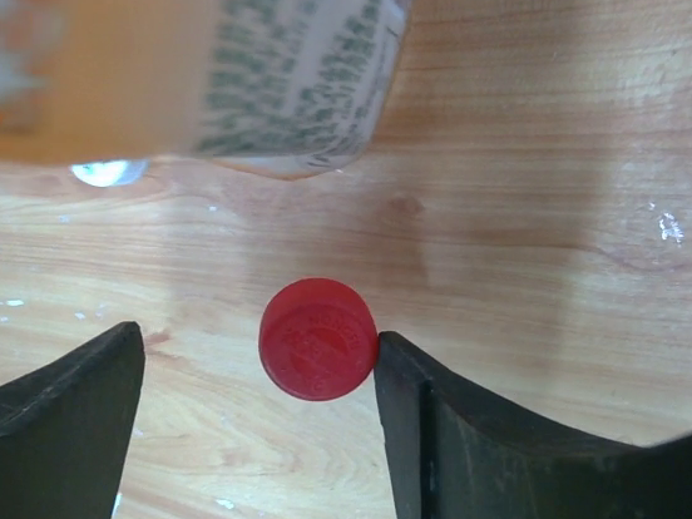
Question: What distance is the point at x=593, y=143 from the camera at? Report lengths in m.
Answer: Roughly 0.137m from the viewpoint.

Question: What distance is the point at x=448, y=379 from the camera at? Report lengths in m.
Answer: Roughly 0.105m from the viewpoint.

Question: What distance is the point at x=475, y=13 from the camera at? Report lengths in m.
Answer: Roughly 0.137m from the viewpoint.

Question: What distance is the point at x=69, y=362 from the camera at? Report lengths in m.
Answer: Roughly 0.105m from the viewpoint.

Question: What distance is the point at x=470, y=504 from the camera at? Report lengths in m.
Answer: Roughly 0.075m from the viewpoint.

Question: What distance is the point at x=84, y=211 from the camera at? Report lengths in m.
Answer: Roughly 0.193m from the viewpoint.

